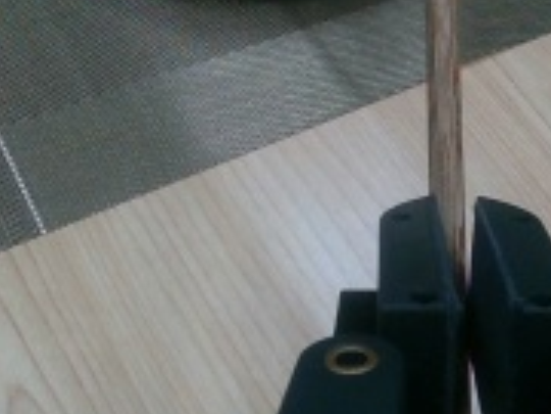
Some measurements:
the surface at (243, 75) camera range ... 27.3 centimetres
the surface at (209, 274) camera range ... 22.1 centimetres
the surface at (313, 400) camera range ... 6.6 centimetres
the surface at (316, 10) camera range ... 29.7 centimetres
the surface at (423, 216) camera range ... 10.4 centimetres
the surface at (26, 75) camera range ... 27.1 centimetres
